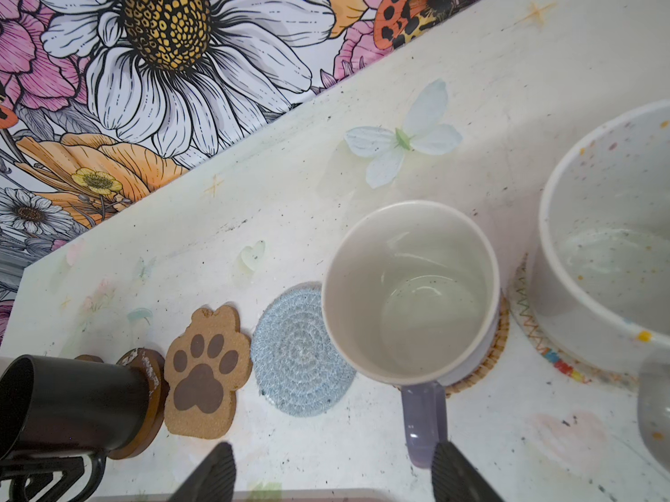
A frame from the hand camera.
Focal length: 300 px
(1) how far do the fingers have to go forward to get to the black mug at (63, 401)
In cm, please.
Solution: 12.0
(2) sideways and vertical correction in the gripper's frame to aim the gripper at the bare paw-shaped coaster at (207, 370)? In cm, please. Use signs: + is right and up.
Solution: (-12.7, -12.0)
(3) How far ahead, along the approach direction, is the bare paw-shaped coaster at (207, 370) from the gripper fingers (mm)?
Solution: 170
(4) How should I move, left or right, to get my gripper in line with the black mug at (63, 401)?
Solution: left
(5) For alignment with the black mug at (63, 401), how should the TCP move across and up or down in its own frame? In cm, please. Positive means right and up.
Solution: (-22.8, -10.8)
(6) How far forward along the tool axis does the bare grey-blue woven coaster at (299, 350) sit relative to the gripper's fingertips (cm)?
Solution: 14.7
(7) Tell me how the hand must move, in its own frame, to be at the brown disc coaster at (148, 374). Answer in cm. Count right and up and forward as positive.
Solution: (-20.4, -14.4, 19.0)
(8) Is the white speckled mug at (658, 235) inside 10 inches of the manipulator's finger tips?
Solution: Yes.
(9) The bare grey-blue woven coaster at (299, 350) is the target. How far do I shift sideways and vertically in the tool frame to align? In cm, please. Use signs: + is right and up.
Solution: (-3.1, -7.8)
